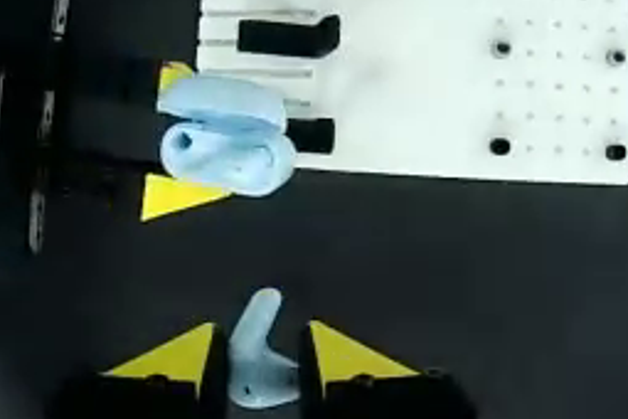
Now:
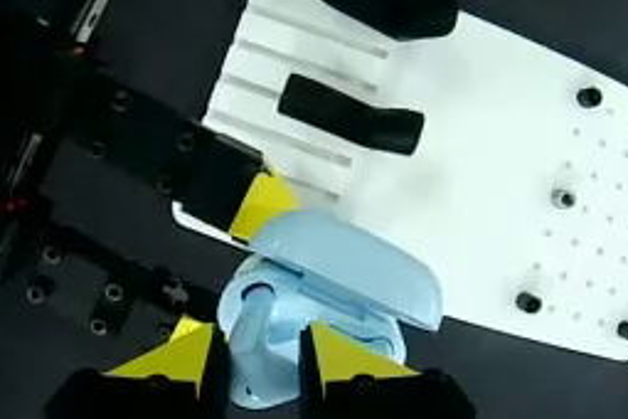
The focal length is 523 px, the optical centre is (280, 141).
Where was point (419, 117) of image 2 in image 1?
[337, 17]
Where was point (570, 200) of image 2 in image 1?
[510, 49]
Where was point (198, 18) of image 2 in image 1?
[173, 7]
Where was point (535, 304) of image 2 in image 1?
[507, 145]
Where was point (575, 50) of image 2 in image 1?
out of view
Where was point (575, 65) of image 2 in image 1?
out of view
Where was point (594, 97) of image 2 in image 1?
out of view
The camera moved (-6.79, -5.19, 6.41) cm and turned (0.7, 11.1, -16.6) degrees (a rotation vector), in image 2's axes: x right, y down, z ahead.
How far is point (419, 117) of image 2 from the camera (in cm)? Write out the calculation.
In image 1: (337, 17)
Lens distortion: small
Corrected for the turn = (337, 17) rotated by (-0.7, -11.1, 16.6) degrees = (269, 31)
Shift in x = 269 - 419 = -150 px
Pixels from centre = 269 - 280 = -11 px
Depth = (focal length * move right - pixels from centre * move ahead) / shift = (523 * (-6.79) - (-11) * 6.41) / (-150) = (-3551.17 - (-70.51)) / (-150) = -3480.66 / (-150) = 23.2 cm
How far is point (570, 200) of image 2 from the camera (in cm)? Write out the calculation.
In image 1: (510, 49)
Lens distortion: too large to triangulate
Depth by eye ≈ 25.2 cm
